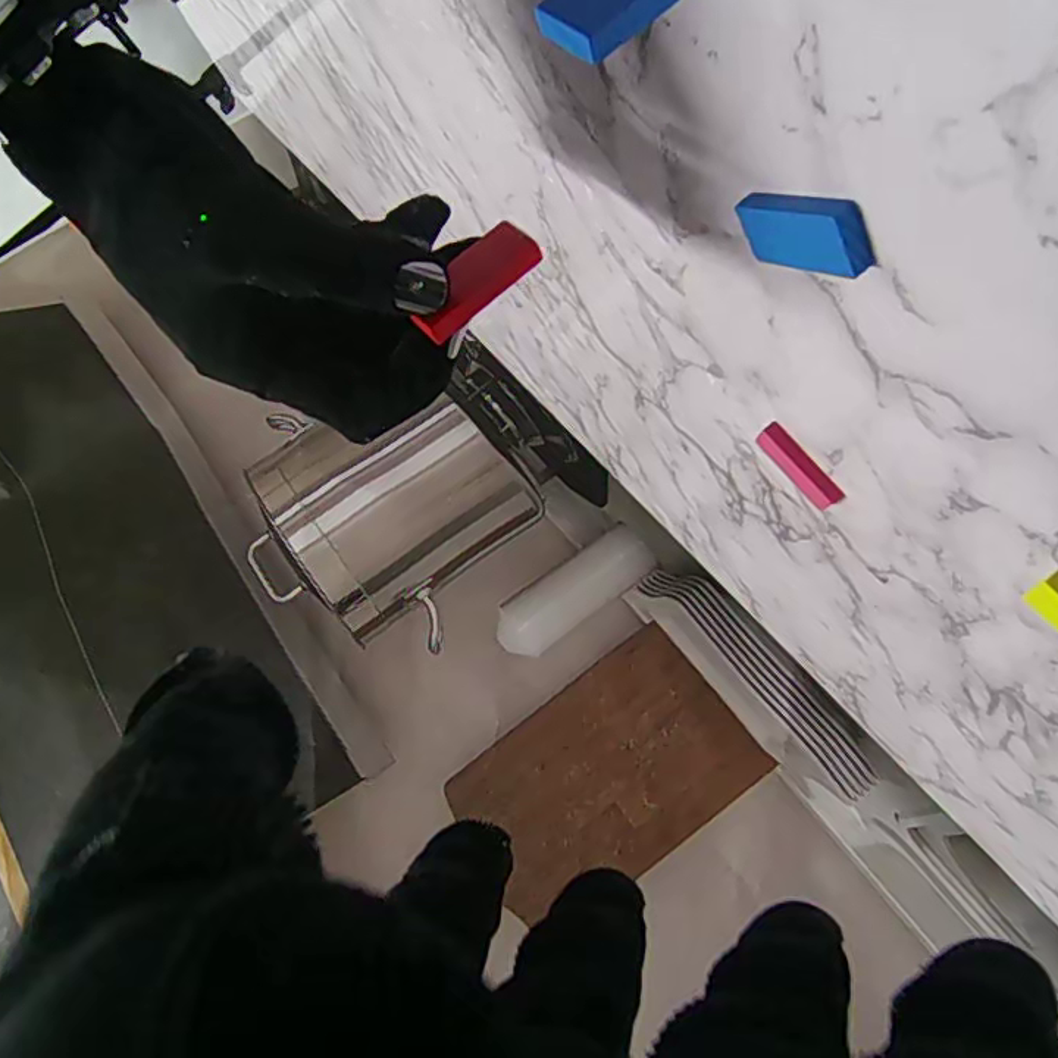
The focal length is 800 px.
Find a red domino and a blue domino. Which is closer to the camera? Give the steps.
Red domino: at (490, 266), depth ~ 24.7 cm
Blue domino: at (804, 232), depth ~ 22.1 cm
Depths: 22.1 < 24.7
Closer: blue domino
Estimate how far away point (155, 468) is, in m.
0.896
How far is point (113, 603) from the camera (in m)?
0.823
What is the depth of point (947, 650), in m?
0.369
